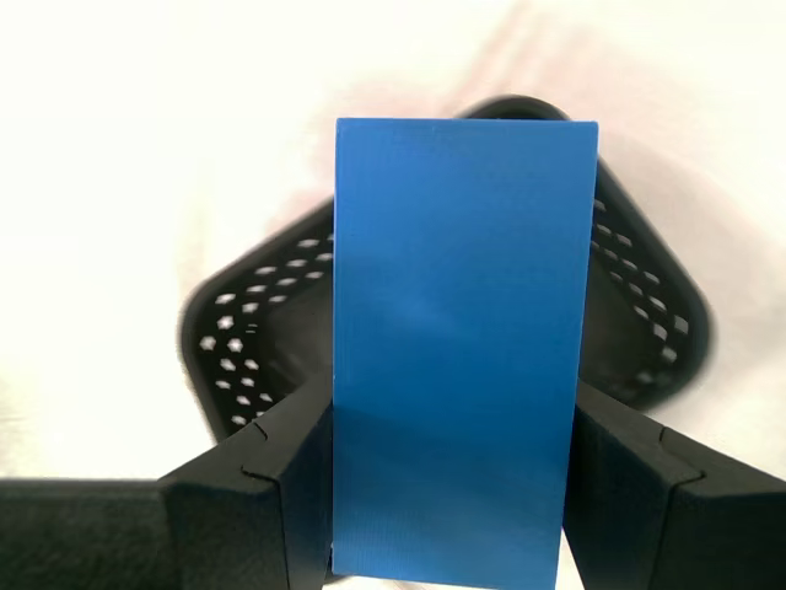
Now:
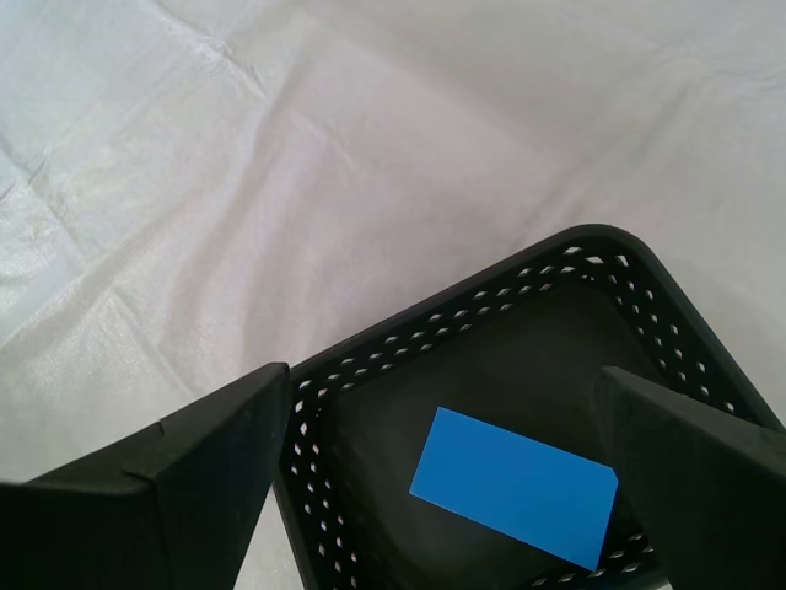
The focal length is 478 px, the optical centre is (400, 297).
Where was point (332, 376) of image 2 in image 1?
[255, 288]
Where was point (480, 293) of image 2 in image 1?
hidden
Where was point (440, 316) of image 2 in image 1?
hidden
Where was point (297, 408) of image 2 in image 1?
[225, 323]
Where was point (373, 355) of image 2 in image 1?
[295, 262]
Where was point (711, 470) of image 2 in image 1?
on the gripper
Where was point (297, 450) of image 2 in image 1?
[228, 365]
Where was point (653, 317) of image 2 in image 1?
hidden
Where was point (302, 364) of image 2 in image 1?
[216, 276]
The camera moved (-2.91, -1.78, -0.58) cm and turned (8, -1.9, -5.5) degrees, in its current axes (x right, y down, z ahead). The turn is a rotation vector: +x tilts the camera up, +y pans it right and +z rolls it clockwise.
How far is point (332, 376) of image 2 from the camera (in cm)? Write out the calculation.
Same point in image 1: (255, 288)
Lens distortion: small
With the camera's turn undone = (255, 288) rotated by (-8, 1.9, 5.5) degrees = (270, 342)
Shift in x = 270 - 332 = -62 px
Pixels from centre = 270 - 400 = -130 px
Depth = (focal length * move right - pixels from centre * move ahead) / shift = (478 * (-2.91) - (-130) * (-0.58)) / (-62) = (-1390.98 - 75.4) / (-62) = -1466.38 / (-62) = 23.7 cm
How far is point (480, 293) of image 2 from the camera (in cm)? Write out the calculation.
Same point in image 1: hidden, so can't triangulate
Depth ~ 23.0 cm
